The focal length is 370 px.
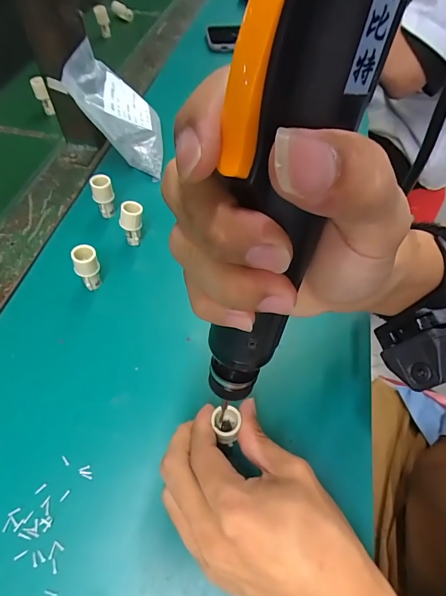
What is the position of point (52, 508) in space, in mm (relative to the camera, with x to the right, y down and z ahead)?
(-107, 132, 235)

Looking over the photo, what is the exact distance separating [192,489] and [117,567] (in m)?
0.073

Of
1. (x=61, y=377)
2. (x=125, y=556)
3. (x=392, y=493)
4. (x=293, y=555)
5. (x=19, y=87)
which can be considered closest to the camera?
(x=293, y=555)

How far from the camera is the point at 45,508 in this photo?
0.234m

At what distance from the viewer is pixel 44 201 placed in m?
0.385

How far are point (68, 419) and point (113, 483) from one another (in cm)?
5.6

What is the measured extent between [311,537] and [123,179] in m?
0.374

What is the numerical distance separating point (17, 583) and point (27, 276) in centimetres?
22.3

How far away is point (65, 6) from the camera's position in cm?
32.9

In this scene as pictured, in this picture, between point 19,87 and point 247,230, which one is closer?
point 247,230

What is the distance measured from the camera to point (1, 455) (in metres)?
0.250

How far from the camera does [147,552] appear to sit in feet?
0.740

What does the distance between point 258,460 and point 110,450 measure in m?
0.106

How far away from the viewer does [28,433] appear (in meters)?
0.260

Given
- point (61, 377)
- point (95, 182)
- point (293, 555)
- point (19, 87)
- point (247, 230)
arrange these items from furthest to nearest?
point (19, 87)
point (95, 182)
point (61, 377)
point (293, 555)
point (247, 230)

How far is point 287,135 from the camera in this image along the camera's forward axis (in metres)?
0.089

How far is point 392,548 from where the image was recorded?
0.361 meters

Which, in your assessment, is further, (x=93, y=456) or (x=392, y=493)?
(x=392, y=493)

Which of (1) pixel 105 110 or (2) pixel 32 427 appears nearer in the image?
(2) pixel 32 427

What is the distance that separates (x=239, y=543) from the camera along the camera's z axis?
0.179 metres

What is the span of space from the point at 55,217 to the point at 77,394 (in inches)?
7.44

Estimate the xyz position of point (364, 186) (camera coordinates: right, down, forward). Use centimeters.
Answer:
(3.6, -2.8, 9.5)

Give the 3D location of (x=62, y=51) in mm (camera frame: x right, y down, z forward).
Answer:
(-152, -233, 354)
